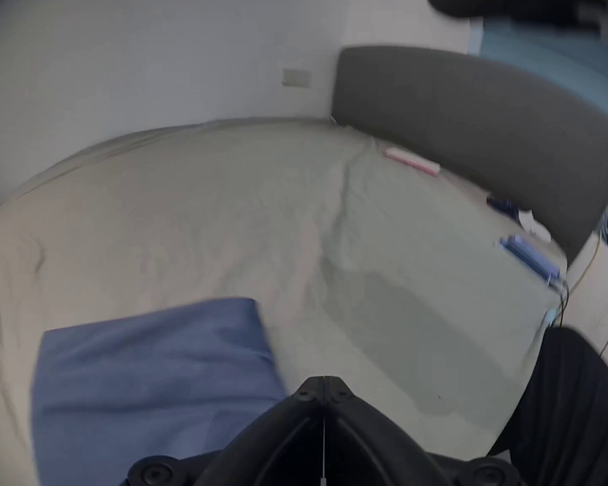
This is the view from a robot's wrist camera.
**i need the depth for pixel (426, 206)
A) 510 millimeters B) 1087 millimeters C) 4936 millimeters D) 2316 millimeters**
A) 510 millimeters

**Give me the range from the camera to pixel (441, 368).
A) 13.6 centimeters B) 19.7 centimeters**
B) 19.7 centimeters

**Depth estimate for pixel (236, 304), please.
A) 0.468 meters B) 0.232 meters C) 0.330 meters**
B) 0.232 meters

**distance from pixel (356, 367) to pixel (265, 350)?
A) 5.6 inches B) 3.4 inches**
B) 3.4 inches

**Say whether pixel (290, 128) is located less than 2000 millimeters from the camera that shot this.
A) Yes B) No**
A) Yes

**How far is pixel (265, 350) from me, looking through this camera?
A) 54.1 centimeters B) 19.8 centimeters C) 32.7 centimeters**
B) 19.8 centimeters

